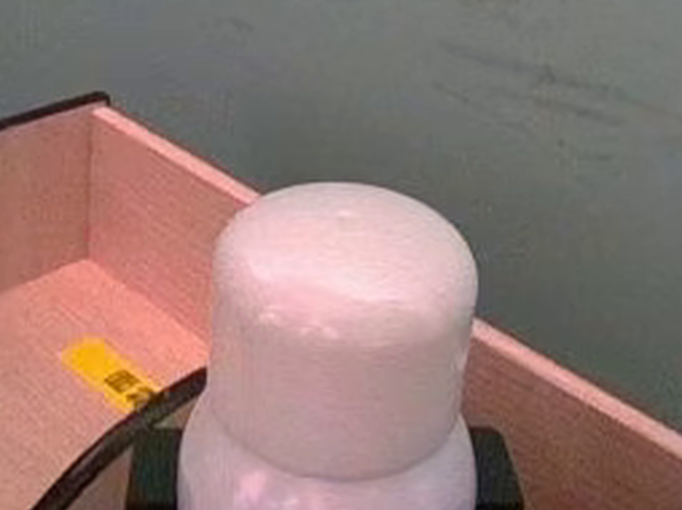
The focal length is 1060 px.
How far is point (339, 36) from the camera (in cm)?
34.7
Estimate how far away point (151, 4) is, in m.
0.393
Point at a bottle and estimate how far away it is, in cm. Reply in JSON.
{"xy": [326, 454], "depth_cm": 12.7}
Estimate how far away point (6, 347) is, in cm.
29.7
